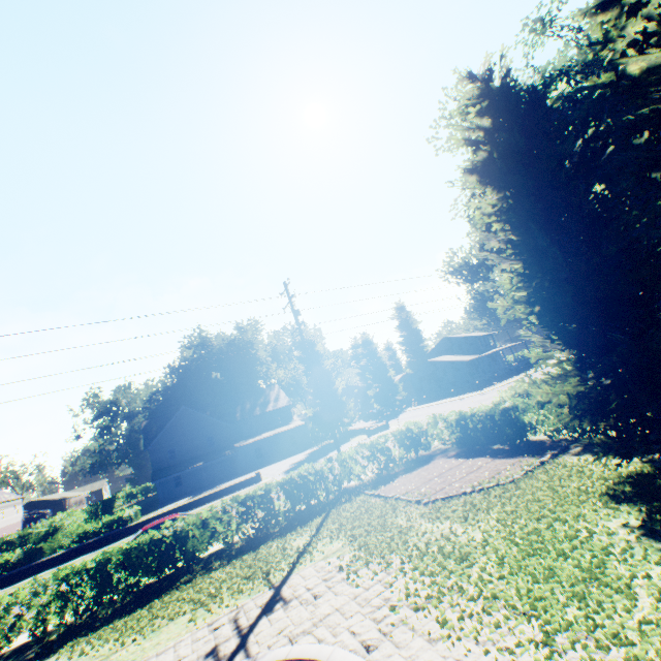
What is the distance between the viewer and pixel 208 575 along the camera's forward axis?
11289mm

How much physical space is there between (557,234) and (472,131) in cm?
418

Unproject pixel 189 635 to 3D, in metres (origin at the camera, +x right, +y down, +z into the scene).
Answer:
(-3.38, 7.32, 7.92)

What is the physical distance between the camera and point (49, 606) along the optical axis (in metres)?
11.1

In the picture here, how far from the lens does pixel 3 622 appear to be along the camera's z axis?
399 inches

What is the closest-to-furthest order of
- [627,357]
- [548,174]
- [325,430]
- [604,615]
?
1. [604,615]
2. [627,357]
3. [548,174]
4. [325,430]

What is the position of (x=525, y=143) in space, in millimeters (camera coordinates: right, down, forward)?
(5366, -5167, 9109)

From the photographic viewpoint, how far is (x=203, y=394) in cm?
6353

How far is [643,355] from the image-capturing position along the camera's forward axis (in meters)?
6.93

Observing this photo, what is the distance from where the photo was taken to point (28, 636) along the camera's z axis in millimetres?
10398

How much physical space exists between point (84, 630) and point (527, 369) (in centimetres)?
5288

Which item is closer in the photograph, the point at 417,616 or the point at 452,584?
the point at 417,616

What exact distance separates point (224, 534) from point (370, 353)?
50.6 m

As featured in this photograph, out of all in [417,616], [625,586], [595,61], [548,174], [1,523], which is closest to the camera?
[625,586]

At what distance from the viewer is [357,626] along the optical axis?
620 centimetres

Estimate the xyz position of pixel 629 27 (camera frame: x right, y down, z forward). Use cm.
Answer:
(605, -614, 669)

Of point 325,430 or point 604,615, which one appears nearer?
point 604,615

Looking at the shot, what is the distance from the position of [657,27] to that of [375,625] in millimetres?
11783

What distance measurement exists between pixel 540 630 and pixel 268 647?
498 centimetres

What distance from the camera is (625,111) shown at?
7617 millimetres

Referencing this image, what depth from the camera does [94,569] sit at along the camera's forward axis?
11414 mm

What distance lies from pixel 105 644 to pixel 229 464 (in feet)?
132

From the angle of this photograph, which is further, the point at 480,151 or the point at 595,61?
the point at 595,61
